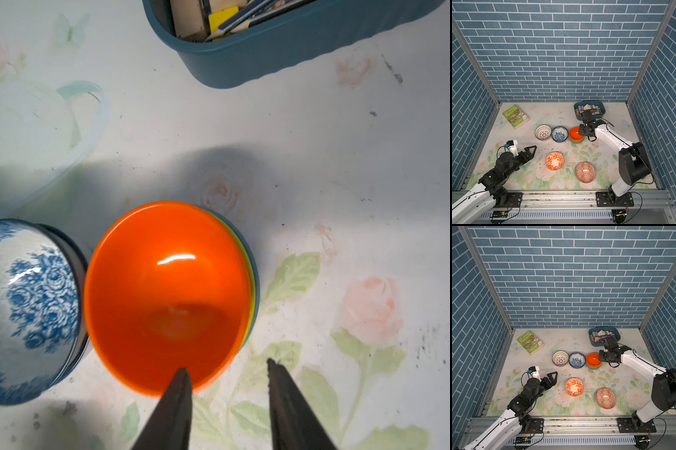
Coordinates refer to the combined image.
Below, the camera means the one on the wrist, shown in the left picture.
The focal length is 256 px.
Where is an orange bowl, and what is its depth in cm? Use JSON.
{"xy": [168, 294], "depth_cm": 19.5}
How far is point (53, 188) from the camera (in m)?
0.265
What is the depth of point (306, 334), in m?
0.207
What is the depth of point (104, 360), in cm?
16.0
